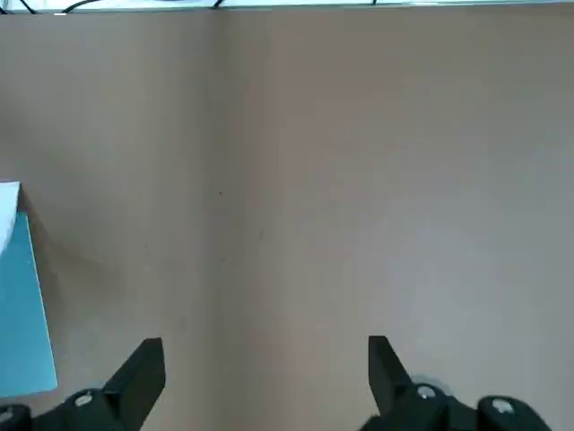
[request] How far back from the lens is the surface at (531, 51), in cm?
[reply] 58.1 cm.
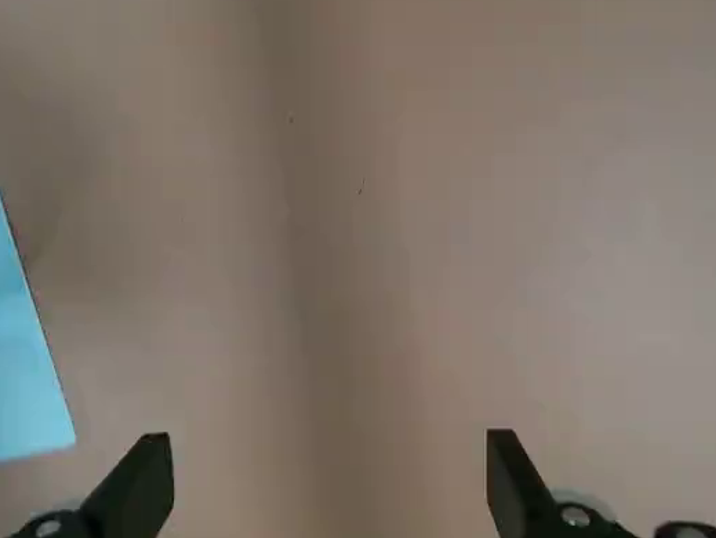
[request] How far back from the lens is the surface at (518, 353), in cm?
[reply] 57.9 cm.
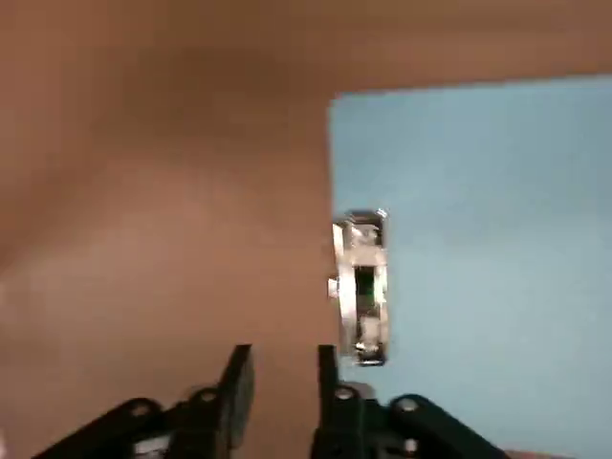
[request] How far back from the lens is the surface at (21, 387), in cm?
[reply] 30.0 cm.
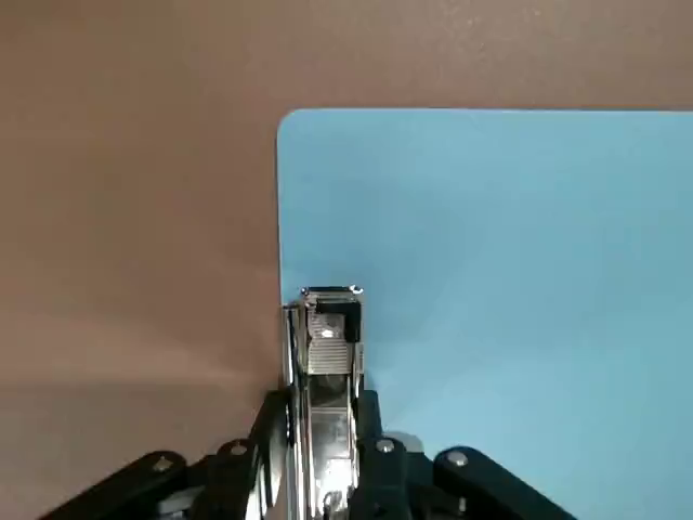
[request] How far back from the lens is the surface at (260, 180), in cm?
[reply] 14.3 cm.
